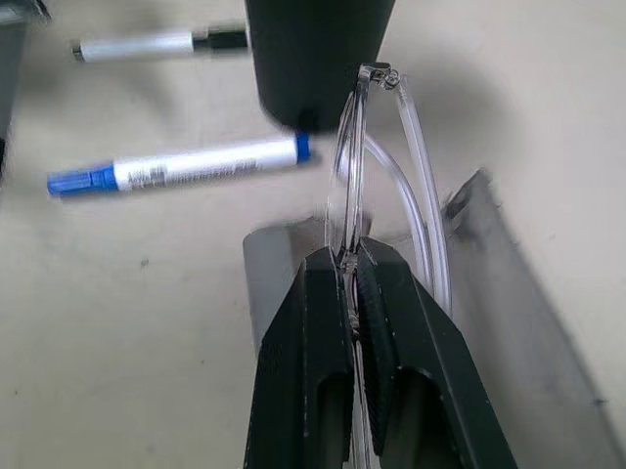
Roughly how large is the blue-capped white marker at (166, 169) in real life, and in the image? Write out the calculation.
Physical size ≈ 12.8 cm
Edges: (48, 187), (309, 149)
Apparent size = √((309 − 48)² + (187 − 149)²) = 264 px
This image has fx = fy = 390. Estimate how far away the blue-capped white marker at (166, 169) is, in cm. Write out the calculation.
Distance = focal length × physical size ÷ apparent size = 390 × 12.8 ÷ 264 = 18.9 cm
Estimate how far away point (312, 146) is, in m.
0.209
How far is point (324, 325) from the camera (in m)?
0.065
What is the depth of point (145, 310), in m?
0.164
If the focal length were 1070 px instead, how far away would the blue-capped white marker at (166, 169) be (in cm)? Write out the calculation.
Distance = focal length × physical size ÷ apparent size = 1070 × 12.8 ÷ 264 = 51.9 cm
